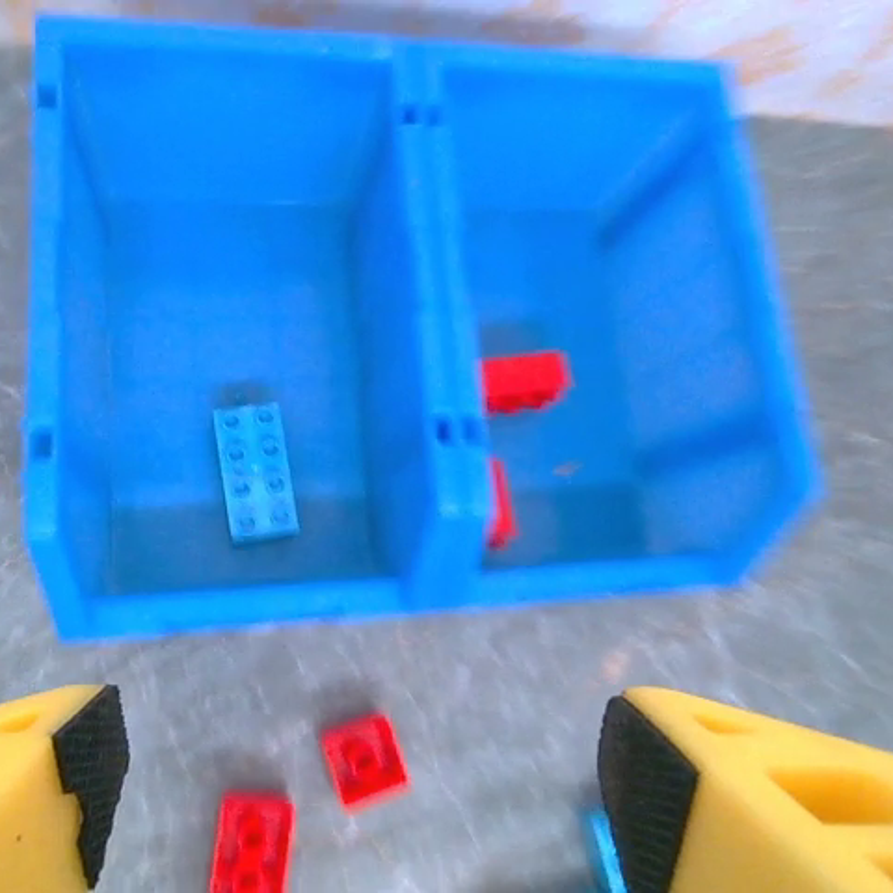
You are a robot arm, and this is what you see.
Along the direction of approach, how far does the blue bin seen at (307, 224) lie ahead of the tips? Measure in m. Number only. 0.343
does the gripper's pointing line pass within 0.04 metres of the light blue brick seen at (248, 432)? No
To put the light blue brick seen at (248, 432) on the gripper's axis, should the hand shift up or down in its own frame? down
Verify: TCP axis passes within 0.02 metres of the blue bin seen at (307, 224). No
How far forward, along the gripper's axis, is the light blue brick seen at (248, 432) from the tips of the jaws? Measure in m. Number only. 0.247
